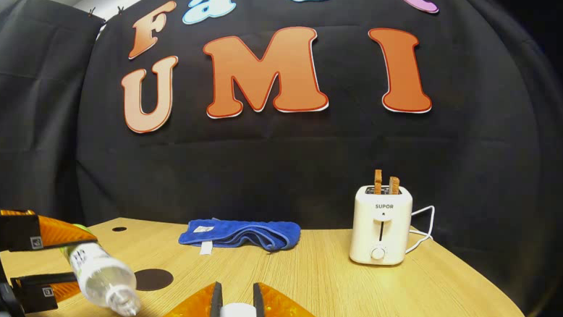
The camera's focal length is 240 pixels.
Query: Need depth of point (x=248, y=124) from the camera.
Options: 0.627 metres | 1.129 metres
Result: 0.627 metres
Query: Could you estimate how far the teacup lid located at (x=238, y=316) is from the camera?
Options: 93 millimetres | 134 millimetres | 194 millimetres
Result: 93 millimetres
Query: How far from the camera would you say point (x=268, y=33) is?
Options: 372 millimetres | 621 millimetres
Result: 621 millimetres
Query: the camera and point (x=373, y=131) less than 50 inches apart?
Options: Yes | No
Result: Yes
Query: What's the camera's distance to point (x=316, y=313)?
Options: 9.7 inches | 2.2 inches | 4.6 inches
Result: 9.7 inches
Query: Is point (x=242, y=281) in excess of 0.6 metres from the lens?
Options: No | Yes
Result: No
